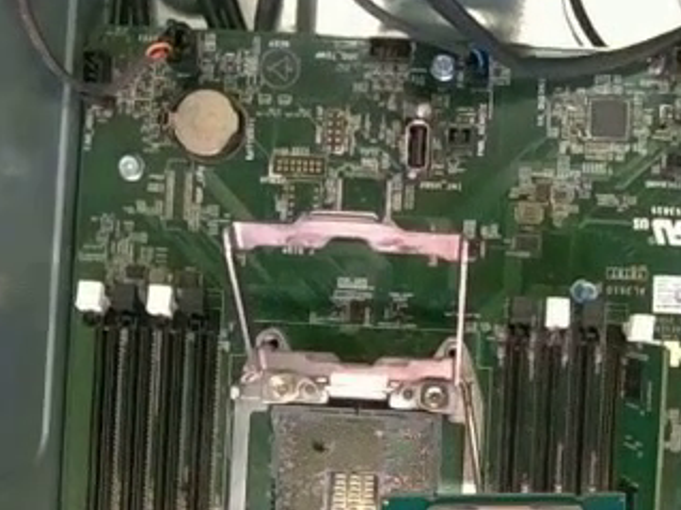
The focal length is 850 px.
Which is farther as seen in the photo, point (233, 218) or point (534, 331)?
point (233, 218)

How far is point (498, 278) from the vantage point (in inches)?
10.03

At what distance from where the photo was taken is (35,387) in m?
0.258

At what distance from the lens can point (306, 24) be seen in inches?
11.05

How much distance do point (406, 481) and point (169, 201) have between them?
0.366 ft

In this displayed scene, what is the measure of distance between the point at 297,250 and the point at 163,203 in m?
0.044

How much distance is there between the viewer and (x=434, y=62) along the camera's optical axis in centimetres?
25.9

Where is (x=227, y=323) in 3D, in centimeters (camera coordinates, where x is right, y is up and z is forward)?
(-3.4, -2.1, 26.5)

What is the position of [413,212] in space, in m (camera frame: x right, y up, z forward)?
(0.023, 0.013, 0.259)

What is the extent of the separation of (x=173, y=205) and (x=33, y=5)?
67 mm

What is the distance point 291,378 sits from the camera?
0.826 ft

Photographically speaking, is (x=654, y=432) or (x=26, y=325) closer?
(x=654, y=432)

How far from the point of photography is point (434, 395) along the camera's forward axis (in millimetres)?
248

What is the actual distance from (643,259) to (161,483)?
0.528 feet

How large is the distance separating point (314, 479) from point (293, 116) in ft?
0.362

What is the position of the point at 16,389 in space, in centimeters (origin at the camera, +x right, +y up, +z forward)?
(-8.9, -3.8, 24.8)

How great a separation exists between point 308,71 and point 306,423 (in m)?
0.107

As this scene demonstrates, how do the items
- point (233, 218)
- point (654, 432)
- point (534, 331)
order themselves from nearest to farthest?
1. point (654, 432)
2. point (534, 331)
3. point (233, 218)

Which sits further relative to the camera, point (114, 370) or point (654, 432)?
point (114, 370)

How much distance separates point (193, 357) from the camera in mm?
264

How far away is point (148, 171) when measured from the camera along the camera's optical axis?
0.271 metres

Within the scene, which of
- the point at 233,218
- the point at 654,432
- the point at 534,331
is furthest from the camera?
the point at 233,218

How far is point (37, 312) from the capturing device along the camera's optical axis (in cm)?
25.8
